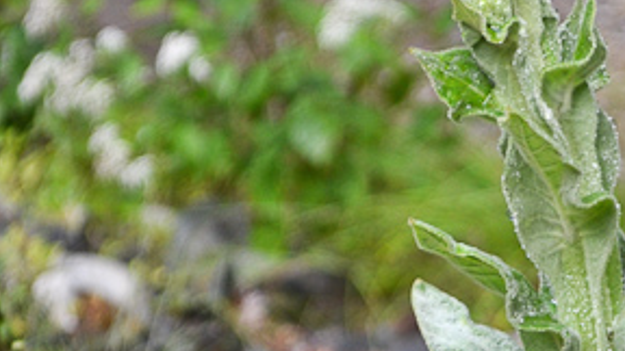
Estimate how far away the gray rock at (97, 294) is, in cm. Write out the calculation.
Edge pixels: (32, 294), (146, 294)
Real size ≈ 29.4 cm
Apparent size = 146 − 32 = 114 px
Focal length ≈ 1620 px
Distance = focal length × real size / apparent size = 1620 × 29.4 / 114 = 417.8 cm
